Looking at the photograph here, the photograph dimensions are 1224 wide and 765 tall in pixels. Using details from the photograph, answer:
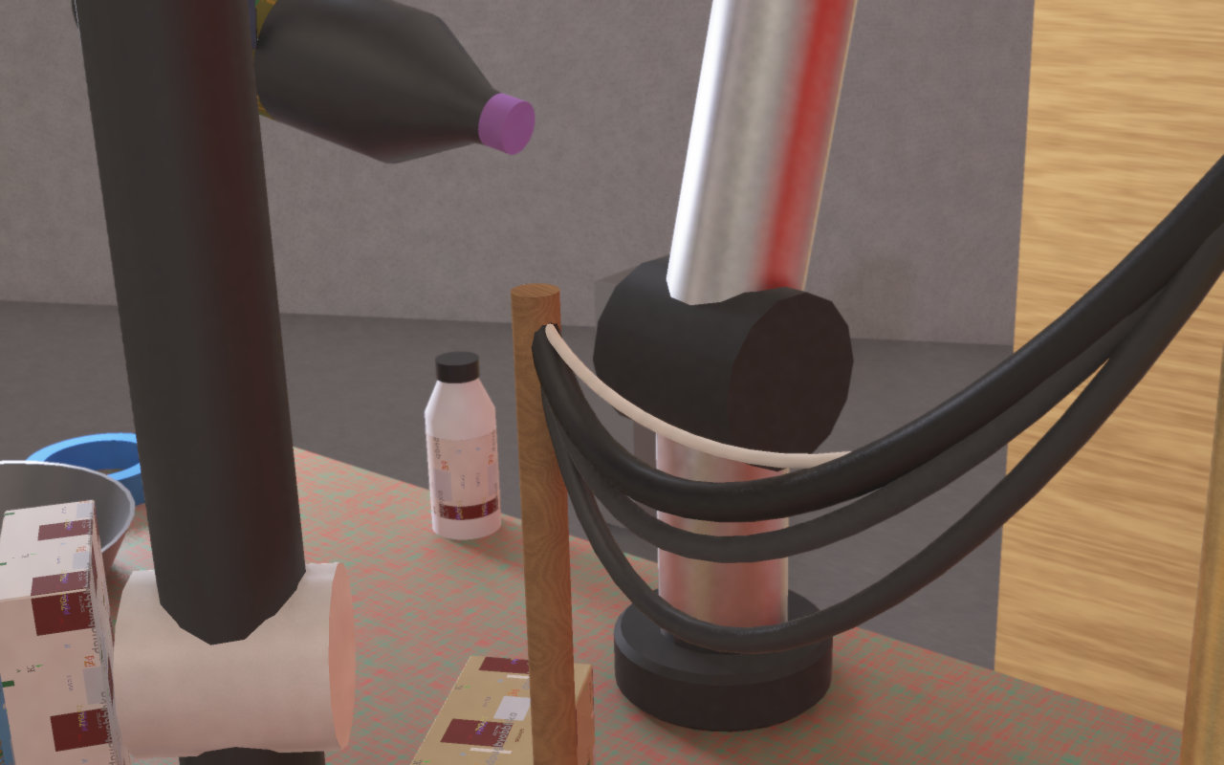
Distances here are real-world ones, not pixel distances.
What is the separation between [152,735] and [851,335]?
386.9cm

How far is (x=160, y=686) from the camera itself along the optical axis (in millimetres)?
658

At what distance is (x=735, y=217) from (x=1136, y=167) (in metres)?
1.350

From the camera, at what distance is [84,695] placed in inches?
26.28

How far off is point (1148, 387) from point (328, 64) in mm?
1485

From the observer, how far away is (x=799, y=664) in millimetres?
887

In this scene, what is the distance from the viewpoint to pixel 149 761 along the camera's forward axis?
87.3 centimetres

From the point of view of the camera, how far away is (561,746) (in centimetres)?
62.5

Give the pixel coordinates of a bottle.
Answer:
(462, 450)

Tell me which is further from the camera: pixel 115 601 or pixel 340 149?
pixel 340 149

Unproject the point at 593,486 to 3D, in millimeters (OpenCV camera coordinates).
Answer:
(-6, 36, 559)

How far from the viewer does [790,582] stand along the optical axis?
10.037ft

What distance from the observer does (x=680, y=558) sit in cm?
88.7

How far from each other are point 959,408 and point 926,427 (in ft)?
0.046

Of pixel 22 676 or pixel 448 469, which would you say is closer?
pixel 22 676

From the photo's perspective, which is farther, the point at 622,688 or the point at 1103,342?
the point at 622,688

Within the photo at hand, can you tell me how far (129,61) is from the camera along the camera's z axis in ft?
1.892

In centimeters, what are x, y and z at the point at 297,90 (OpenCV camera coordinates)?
(-17.6, -16.3, 90.9)
